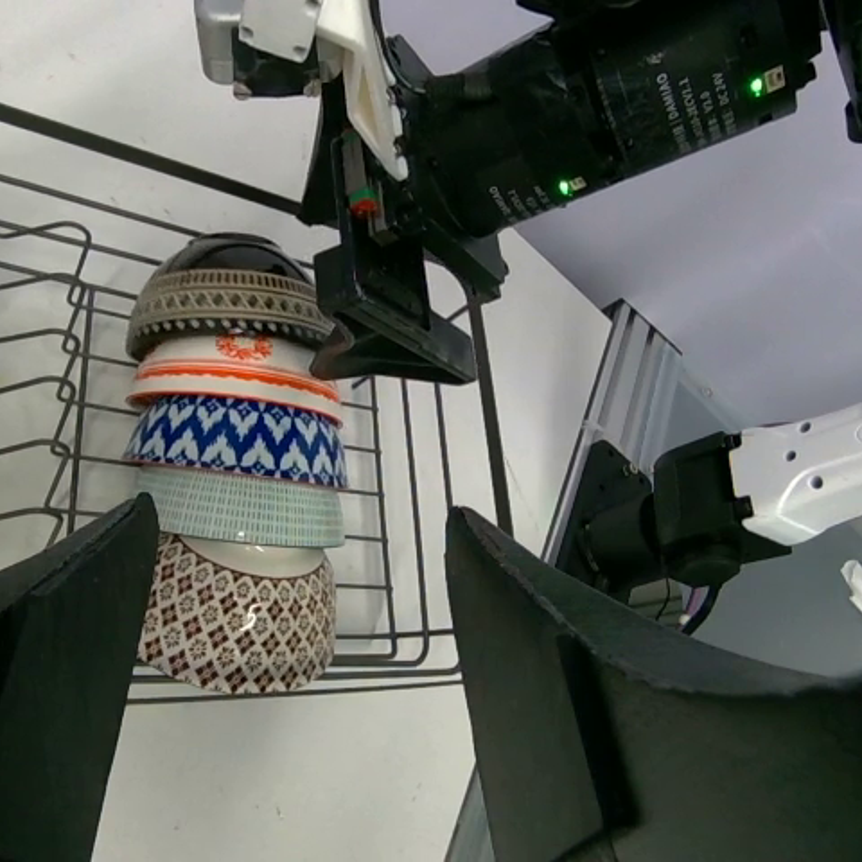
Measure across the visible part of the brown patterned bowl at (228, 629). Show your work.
True span ≈ 6.2 cm
Opposite edges: (231, 694), (248, 546)
Apparent span = √((248 - 231)² + (694 - 546)²) = 149 px
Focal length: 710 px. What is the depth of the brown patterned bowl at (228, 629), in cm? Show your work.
Distance from the camera = focal length × true span / apparent span = 710 × 6.2 / 149 = 29.5 cm
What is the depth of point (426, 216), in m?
0.228
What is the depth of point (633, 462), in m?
0.638
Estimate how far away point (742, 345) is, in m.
0.705
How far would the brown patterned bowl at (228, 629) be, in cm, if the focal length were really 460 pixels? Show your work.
Distance from the camera = focal length × true span / apparent span = 460 × 6.2 / 149 = 19.1 cm
